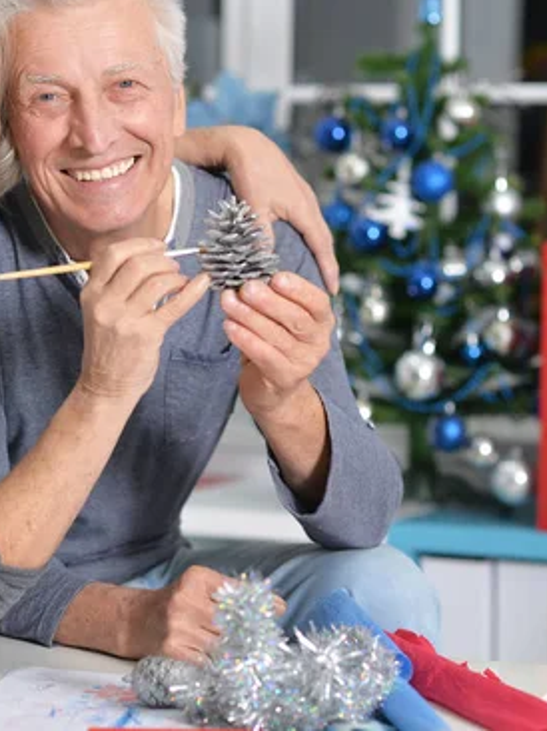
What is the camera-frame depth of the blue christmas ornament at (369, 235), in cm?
294.8
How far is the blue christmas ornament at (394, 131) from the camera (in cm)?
296.5
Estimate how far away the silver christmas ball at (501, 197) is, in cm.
290.8
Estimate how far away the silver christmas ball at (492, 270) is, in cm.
288.9
